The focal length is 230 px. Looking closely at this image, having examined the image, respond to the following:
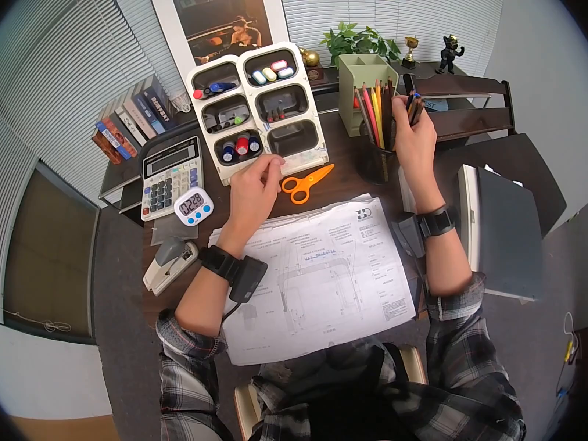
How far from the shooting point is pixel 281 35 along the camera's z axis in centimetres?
69.8

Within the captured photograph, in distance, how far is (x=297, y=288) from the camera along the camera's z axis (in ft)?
1.046

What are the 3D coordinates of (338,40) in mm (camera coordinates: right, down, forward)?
(175, -673, 635)

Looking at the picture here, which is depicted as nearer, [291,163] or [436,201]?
[436,201]

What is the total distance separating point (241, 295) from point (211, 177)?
9.84 inches

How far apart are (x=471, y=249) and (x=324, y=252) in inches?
12.85

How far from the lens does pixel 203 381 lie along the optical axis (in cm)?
22.9

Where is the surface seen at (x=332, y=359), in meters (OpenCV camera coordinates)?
(0.085, 0.300, 0.416)

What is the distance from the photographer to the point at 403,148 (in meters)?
0.263

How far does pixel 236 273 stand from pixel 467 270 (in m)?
0.337

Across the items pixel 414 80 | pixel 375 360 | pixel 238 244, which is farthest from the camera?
pixel 414 80

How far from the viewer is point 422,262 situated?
0.301m

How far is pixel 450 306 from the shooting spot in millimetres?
248

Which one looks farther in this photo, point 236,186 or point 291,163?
point 291,163

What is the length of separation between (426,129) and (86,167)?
1.656 m

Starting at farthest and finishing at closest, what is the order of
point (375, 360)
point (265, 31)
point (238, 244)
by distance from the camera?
point (265, 31)
point (375, 360)
point (238, 244)

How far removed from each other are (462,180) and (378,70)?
1.106ft

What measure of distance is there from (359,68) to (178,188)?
41.2cm

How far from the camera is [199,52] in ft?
2.216

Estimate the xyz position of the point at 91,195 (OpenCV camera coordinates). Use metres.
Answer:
(-1.477, -0.170, 1.145)

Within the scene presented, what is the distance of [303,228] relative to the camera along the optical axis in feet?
1.157

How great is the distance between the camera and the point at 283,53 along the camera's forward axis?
0.283m

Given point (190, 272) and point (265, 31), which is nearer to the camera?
point (190, 272)
